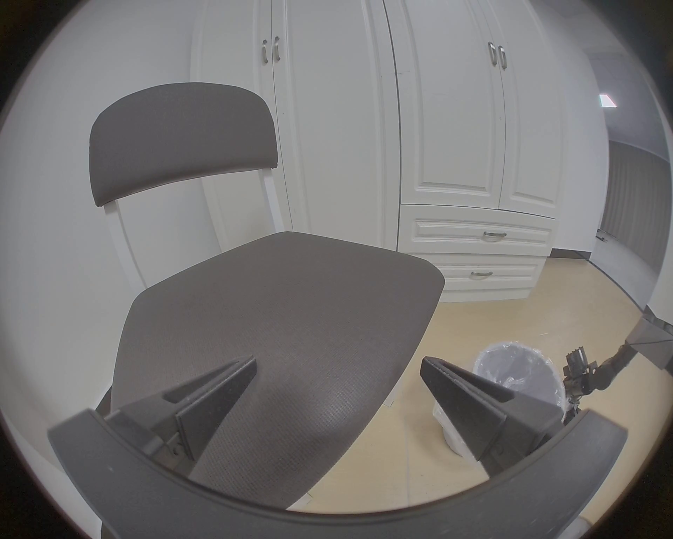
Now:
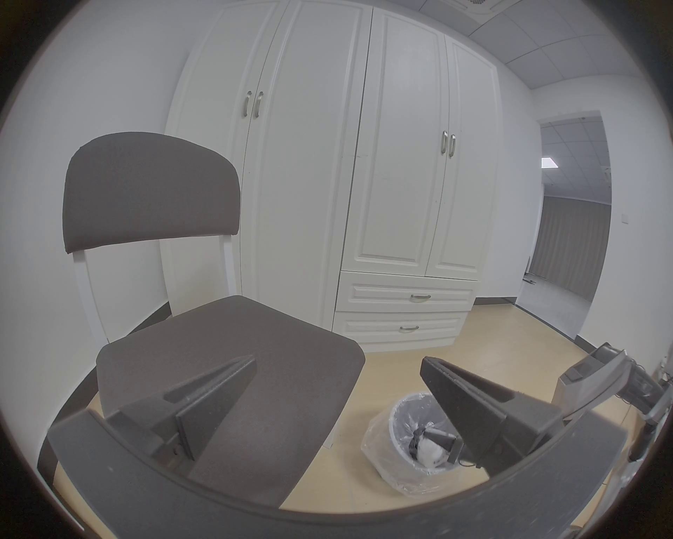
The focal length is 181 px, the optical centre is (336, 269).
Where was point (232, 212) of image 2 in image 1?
[267, 142]
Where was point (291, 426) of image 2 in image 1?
[338, 366]
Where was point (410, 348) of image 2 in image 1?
[482, 299]
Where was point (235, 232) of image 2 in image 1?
[274, 165]
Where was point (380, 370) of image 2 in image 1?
[449, 322]
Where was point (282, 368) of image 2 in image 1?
[332, 289]
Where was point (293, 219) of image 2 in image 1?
[339, 151]
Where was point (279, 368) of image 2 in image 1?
[328, 289]
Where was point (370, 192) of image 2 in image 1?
[422, 110]
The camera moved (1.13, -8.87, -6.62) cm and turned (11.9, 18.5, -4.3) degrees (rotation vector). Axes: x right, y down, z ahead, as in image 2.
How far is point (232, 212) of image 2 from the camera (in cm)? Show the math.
Match in image 1: (267, 142)
Lens distortion: too large to triangulate
Depth by eye ≈ 39.6 cm
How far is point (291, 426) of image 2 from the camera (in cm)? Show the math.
Match in image 1: (338, 366)
Lens distortion: too large to triangulate
Depth by eye ≈ 15.9 cm
